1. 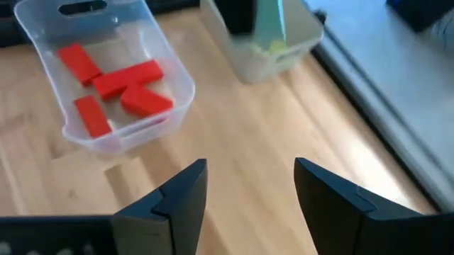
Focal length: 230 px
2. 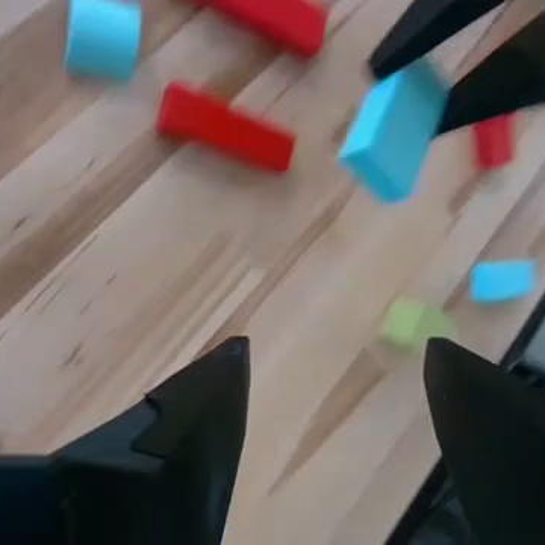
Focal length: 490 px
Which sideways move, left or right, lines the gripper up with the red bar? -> right
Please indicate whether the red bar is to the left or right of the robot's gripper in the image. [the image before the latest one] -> left
